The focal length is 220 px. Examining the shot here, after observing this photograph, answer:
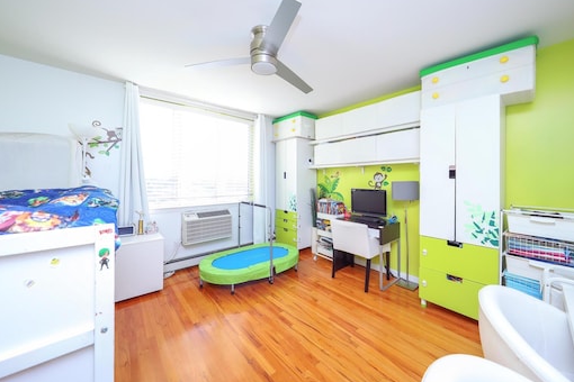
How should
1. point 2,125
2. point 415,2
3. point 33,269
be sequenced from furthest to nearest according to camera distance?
point 2,125 > point 415,2 > point 33,269

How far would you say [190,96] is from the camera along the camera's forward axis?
10.1 ft

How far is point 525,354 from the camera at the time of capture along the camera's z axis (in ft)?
2.59

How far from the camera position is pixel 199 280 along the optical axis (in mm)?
3038

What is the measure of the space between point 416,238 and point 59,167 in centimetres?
392

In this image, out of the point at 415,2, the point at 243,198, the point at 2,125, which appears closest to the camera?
the point at 415,2

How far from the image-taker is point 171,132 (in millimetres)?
3201

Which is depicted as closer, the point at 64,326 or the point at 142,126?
the point at 64,326

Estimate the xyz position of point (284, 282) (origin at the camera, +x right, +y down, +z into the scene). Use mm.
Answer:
(-10, 1116, 2879)

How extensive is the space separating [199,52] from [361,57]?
1502 millimetres

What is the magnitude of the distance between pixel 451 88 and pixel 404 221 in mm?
1616

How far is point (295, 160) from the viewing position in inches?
144

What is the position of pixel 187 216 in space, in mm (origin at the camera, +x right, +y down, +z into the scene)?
(-1391, 334, 3336)

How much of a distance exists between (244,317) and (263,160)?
2.36m

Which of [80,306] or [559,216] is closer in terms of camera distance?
[80,306]

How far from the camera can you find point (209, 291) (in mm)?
2747

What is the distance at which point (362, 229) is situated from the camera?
249cm

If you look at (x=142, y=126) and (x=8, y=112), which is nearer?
(x=8, y=112)

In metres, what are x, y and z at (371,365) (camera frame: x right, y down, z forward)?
(0.61, 1.21, 1.62)

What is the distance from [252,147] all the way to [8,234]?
3283 mm

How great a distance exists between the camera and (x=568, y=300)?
3.25 ft

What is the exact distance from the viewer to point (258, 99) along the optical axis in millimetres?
3105

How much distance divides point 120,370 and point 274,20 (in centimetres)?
251
